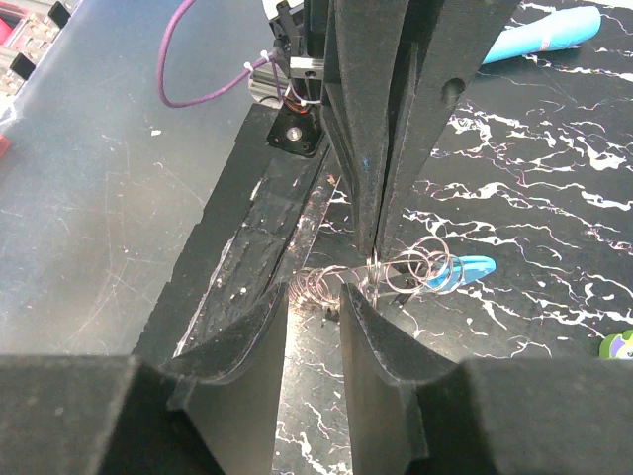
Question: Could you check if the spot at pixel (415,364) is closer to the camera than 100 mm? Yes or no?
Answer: Yes

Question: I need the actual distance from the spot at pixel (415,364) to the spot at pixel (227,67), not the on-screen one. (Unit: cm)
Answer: 58.6 cm

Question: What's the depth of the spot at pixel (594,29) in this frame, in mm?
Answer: 475 mm

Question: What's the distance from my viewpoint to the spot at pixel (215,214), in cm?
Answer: 49.7 cm

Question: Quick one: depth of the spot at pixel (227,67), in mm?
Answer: 567 mm

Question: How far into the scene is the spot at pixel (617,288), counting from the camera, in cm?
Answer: 41.4 cm

